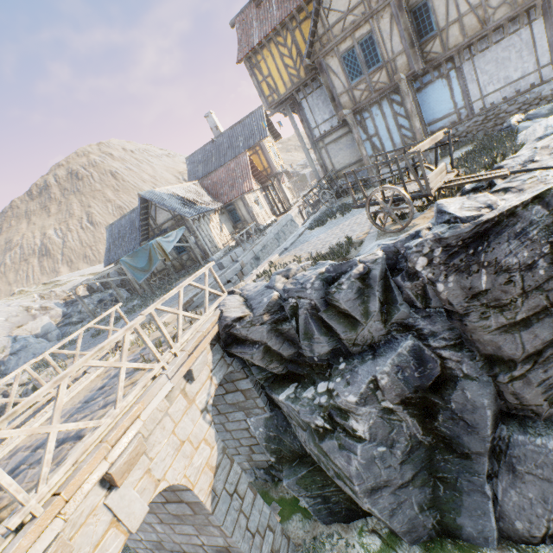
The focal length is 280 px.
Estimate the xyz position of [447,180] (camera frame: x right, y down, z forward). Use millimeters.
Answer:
(3886, -2194, 6297)

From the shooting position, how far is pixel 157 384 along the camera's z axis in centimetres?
515

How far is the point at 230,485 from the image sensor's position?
618 centimetres

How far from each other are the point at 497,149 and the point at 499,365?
686 centimetres

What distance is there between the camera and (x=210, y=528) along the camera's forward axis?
585cm

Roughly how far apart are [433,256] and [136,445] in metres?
6.11

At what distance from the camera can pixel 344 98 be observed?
1403cm

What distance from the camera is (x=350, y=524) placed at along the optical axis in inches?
295

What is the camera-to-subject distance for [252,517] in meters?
6.44

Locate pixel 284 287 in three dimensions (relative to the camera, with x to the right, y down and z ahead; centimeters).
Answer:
(21, 27, 692)

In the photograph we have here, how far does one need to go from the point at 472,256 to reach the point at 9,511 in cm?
804

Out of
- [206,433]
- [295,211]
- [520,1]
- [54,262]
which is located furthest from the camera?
[54,262]

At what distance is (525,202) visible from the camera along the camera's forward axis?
4.57 m

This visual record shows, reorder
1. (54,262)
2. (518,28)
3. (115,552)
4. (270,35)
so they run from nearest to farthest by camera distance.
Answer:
1. (115,552)
2. (518,28)
3. (270,35)
4. (54,262)

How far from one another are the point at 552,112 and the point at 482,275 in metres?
8.86

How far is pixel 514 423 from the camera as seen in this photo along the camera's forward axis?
5.62 meters

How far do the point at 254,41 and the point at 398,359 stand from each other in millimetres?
18728

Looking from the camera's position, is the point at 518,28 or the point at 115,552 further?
the point at 518,28

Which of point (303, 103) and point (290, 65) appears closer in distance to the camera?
point (290, 65)

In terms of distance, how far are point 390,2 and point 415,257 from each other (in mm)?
12968

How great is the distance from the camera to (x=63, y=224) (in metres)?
78.2

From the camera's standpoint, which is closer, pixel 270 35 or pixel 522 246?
pixel 522 246

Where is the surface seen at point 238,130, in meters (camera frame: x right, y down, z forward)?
(-3.81, -14.44, 27.42)
